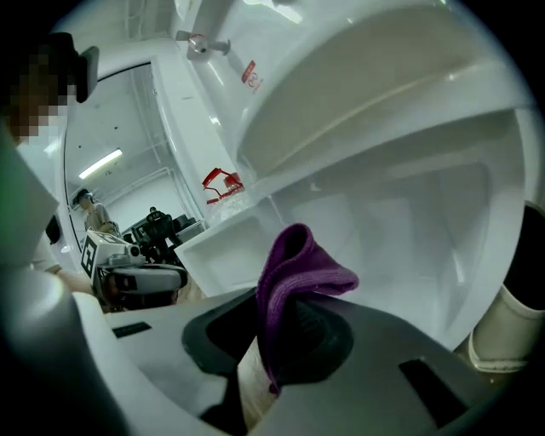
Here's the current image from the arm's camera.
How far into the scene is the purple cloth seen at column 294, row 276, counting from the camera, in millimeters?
83 millimeters
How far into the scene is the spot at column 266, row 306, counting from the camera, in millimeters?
82 millimeters
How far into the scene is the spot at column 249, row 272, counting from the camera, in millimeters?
309 millimeters
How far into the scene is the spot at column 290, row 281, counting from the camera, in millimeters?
81 millimeters
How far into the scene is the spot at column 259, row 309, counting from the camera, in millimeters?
82 millimeters
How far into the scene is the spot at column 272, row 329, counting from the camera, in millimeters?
79 millimeters
